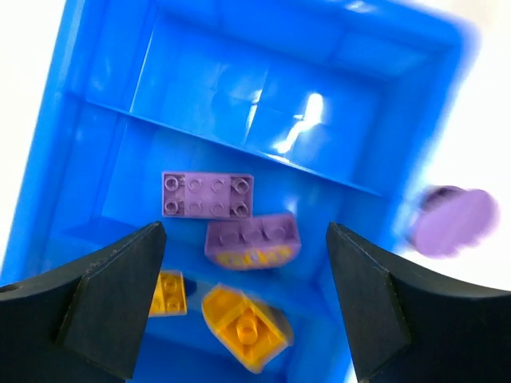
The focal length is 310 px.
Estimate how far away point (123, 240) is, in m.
0.119
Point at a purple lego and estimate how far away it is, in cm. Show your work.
Location: (258, 242)
Opposite edges: (205, 249), (299, 237)
Span in the image = sqrt((299 - 205)**2 + (249 - 237)**2) = 95 px
Actual span ~ 6.5 cm
Distance = focal length * actual span / span in the image = 310 * 6.5 / 95 = 21.2 cm
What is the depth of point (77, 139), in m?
0.188
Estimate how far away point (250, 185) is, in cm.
22.5
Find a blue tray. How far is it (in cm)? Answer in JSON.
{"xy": [316, 97], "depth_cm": 23.0}
